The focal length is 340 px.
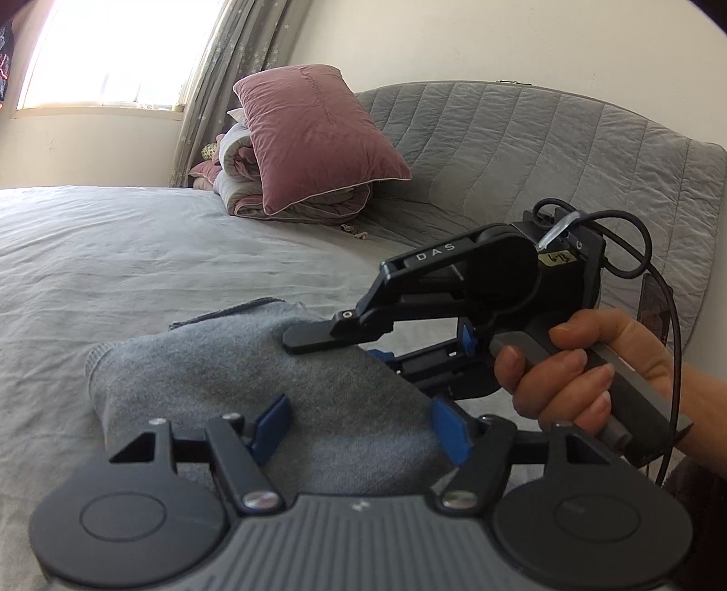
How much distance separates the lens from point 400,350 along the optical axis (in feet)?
1.268

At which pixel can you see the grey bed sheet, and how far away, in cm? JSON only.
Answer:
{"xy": [114, 254], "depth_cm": 42.6}

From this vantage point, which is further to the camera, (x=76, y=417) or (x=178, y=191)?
(x=178, y=191)

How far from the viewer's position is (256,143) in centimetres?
85.0

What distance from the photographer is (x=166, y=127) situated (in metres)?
1.843

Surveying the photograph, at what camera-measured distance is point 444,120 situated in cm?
101.8

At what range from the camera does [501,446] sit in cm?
8.2

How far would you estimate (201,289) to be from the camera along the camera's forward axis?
399 millimetres

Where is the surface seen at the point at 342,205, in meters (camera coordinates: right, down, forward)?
(-0.061, -0.391, 1.115)

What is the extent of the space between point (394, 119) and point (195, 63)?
1.831 meters

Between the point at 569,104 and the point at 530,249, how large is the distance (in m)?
0.927

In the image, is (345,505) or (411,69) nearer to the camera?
(345,505)

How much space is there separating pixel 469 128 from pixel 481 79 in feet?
0.954

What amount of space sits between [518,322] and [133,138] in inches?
102.58

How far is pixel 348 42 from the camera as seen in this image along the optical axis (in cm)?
154.2

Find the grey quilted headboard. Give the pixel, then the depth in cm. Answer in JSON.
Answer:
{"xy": [523, 150], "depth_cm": 79.9}

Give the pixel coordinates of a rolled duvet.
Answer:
[254,187]

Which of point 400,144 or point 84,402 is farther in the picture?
point 400,144

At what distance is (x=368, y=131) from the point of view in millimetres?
847

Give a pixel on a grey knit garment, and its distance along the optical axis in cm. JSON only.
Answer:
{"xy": [255, 378], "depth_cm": 16.1}

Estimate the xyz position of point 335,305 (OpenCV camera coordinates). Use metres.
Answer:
(-0.035, -0.019, 0.465)

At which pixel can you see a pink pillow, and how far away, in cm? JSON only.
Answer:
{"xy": [318, 132], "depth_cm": 81.2}
